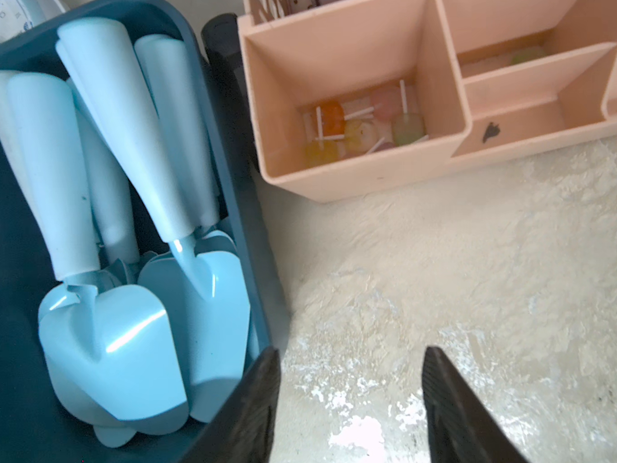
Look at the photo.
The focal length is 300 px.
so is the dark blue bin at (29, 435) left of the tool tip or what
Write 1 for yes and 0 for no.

1

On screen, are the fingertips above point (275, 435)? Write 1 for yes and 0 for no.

1

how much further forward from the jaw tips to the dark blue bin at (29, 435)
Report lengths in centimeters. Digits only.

3.2

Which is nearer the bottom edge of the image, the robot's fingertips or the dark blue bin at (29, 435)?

the dark blue bin at (29, 435)

